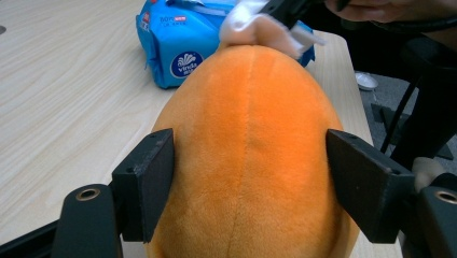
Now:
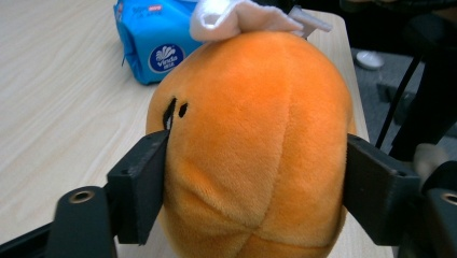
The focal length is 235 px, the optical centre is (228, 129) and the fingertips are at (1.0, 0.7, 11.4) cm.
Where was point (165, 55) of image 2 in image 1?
[186, 61]
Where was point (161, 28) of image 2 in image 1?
[184, 37]
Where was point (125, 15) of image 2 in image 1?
[152, 23]
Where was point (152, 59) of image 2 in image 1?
[174, 65]
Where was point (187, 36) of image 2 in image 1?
[207, 44]
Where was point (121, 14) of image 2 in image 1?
[146, 23]
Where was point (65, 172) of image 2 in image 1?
[91, 164]
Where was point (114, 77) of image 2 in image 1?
[134, 81]
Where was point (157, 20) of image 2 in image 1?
[182, 30]
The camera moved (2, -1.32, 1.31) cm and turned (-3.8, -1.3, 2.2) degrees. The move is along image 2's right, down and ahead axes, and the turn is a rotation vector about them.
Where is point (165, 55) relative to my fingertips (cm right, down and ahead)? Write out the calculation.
Same point in image 1: (186, 61)
Lens distortion: small
Corrected for the turn = (186, 61) rotated by (3.8, 1.3, -2.2) degrees = (188, 46)
Shift in x = 188 - 165 = 23 px
Pixels from centre = 188 - 228 = -40 px
Depth = (focal length * move right - pixels from centre * move ahead) / shift = (235 * 2 - (-40) * 1.31) / 23 = (470 - (-52.4)) / 23 = 522.4 / 23 = 22.7 cm
Right of the camera = (x - centre x) * depth / focal length = (165 - 228) * 22.7 / 235 = -6.1 cm
Down from the camera = (y - centre y) * depth / focal length = (55 - 129) * 22.7 / 235 = -7.1 cm
Offset = (right, down, depth) - fingertips = (-6.1, -7.1, 22.7) - (1.0, 0.7, 11.4) = (-7.1, -7.8, 11.3) cm
Would closing now pinch that exact spot? no
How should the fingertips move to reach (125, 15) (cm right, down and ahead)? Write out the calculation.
Same point in image 1: (152, 23)
Lens distortion: small
Corrected for the turn = (152, 23) rotated by (3.8, 1.3, -2.2) degrees = (151, 8)
Shift in x = 151 - 125 = 26 px
Pixels from centre = 151 - 228 = -77 px
Depth = (focal length * move right - pixels from centre * move ahead) / shift = (235 * 2 - (-77) * 1.31) / 26 = (470 - (-100.87)) / 26 = 570.87 / 26 = 22.0 cm
Right of the camera = (x - centre x) * depth / focal length = (125 - 228) * 22.0 / 235 = -9.6 cm
Down from the camera = (y - centre y) * depth / focal length = (15 - 129) * 22.0 / 235 = -10.7 cm
Offset = (right, down, depth) - fingertips = (-9.6, -10.7, 22.0) - (1.0, 0.7, 11.4) = (-10.6, -11.4, 10.6) cm
Would closing now pinch that exact spot? no
